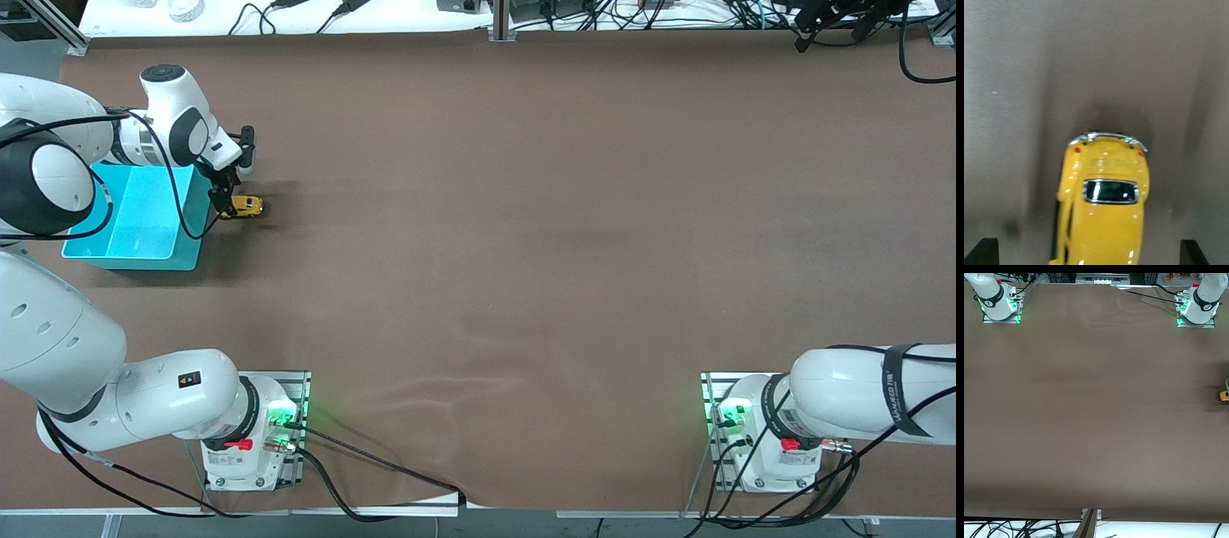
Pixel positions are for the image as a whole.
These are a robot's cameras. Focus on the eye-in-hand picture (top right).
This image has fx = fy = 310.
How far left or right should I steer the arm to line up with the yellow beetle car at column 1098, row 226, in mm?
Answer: 5 right
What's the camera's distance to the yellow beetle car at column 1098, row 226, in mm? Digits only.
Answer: 136
